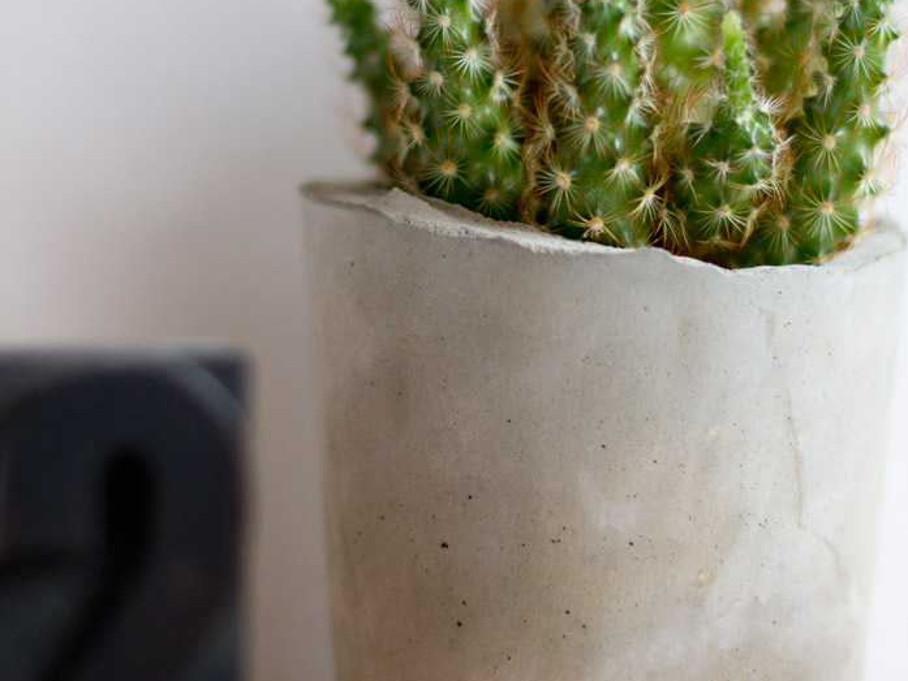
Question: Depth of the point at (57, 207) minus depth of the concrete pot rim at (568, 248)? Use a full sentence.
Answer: With the concrete pot rim at (568, 248) set to zero depth, the point at (57, 207) sits at 5.3 cm.

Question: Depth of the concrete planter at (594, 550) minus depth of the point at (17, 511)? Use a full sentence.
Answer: With the point at (17, 511) set to zero depth, the concrete planter at (594, 550) sits at 5.0 cm.

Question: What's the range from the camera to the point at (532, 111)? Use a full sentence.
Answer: By my estimate, the point at (532, 111) is 30.3 cm from the camera.

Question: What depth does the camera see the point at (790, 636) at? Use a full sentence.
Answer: Measured from the camera, the point at (790, 636) is 29.5 cm away.

